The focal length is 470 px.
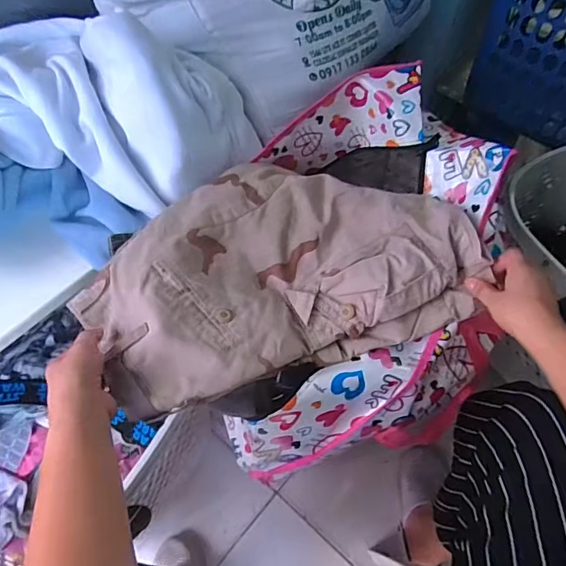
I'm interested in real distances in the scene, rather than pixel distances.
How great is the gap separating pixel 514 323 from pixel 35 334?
2.050 feet

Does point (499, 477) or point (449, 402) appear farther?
point (449, 402)

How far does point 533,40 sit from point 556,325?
0.578 meters

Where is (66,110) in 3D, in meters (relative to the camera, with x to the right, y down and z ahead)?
(-0.265, -0.212, 0.578)

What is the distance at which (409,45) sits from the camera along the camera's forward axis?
103.9cm

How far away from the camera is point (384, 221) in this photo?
1.925 ft

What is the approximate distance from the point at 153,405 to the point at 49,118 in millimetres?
365

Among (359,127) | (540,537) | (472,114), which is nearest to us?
(540,537)

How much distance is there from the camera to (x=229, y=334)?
51.1cm

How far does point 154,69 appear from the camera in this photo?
0.549m

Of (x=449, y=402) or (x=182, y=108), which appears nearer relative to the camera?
(x=182, y=108)

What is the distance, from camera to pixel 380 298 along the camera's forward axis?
53.9cm

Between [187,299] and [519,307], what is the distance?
0.354 m

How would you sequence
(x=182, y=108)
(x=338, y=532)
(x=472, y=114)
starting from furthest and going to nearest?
(x=472, y=114) → (x=338, y=532) → (x=182, y=108)

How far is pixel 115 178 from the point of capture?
0.603 metres

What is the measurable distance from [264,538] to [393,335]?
22.01 inches

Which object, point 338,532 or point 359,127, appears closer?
point 359,127

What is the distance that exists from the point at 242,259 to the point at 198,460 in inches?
19.43

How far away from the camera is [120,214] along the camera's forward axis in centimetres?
62.3

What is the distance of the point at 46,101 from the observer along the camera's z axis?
56.3 cm

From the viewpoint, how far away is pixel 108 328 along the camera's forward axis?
0.546 m

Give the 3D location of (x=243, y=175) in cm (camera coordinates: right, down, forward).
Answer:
(-5.2, -14.0, 61.6)

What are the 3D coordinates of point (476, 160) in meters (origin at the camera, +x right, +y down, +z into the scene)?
(0.244, -0.154, 0.594)
